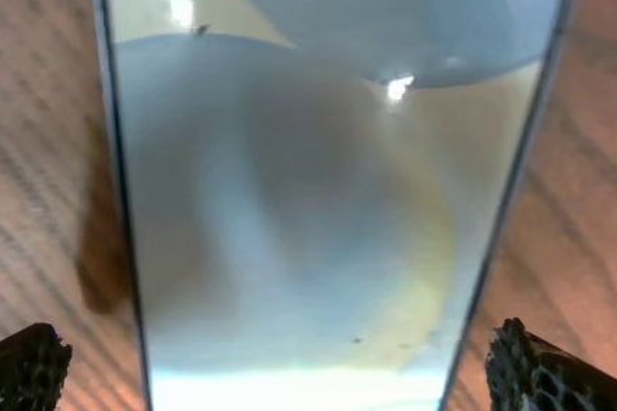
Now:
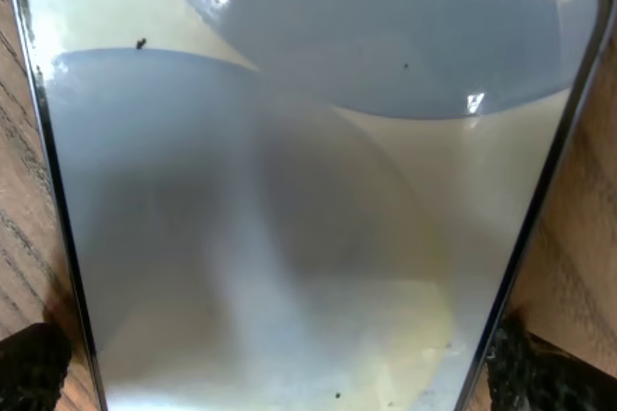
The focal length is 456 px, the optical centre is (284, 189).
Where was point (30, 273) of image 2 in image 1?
[14, 266]
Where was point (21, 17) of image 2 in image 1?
moved
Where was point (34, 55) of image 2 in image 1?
moved
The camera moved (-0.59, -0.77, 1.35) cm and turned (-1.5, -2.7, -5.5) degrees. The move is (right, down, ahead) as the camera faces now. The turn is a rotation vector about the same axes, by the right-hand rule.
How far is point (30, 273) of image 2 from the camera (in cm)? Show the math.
Same point in image 1: (14, 266)
Lens distortion: small
Corrected for the turn = (14, 266) rotated by (1.5, 2.7, 5.5) degrees = (38, 228)
Shift in y = 228 − 273 = -45 px
Pixels from centre = 228 − 189 = 39 px
Depth = (focal length × move down − pixels from centre × move ahead) ÷ shift = (456 × (-0.77) − 39 × 1.35) ÷ (-45) = (-351.12 − 52.65) ÷ (-45) = -403.77 ÷ (-45) = 9.0 cm
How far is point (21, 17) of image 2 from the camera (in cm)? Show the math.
Same point in image 1: it moved, so can't triangulate
Depth ≈ 6.5 cm
